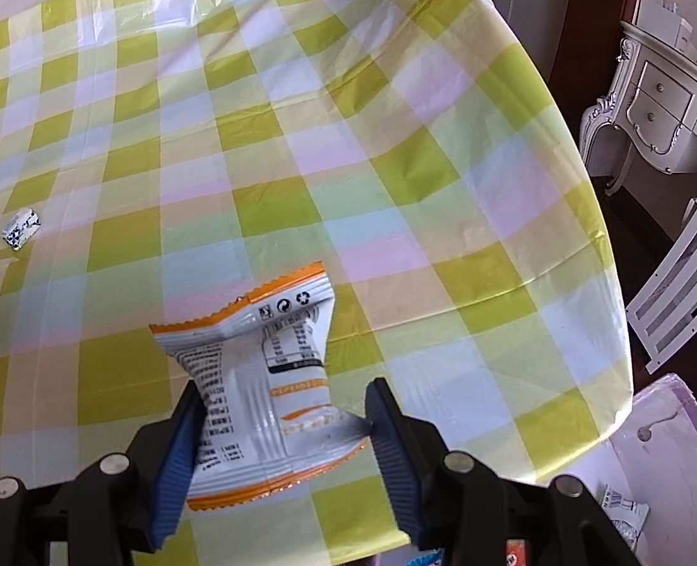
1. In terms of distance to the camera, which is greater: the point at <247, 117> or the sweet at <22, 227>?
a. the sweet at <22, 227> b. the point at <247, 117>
b
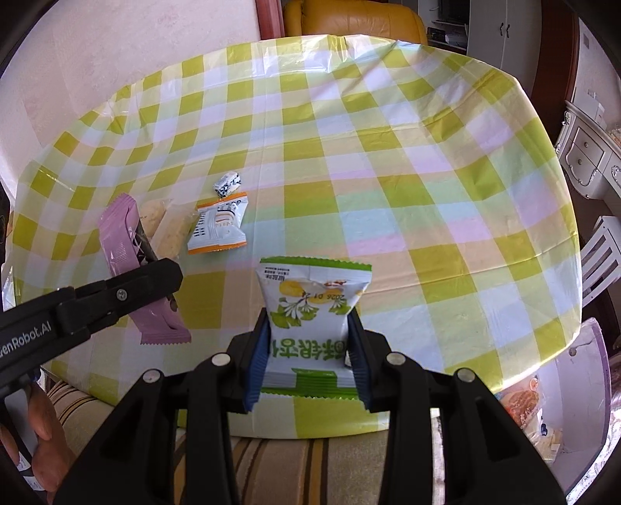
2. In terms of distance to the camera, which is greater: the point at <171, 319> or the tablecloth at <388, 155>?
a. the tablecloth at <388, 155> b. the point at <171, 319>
a
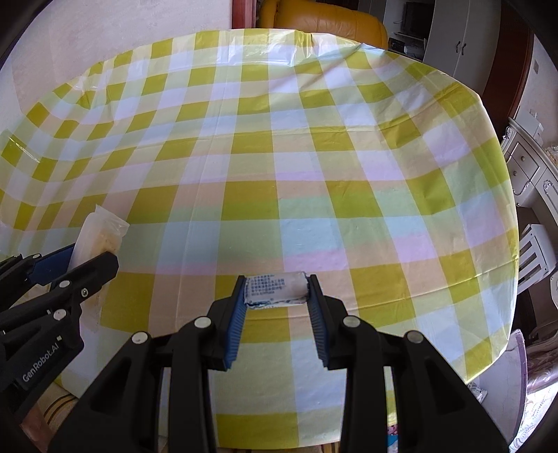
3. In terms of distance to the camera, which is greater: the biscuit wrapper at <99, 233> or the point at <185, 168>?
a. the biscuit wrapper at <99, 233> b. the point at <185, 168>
b
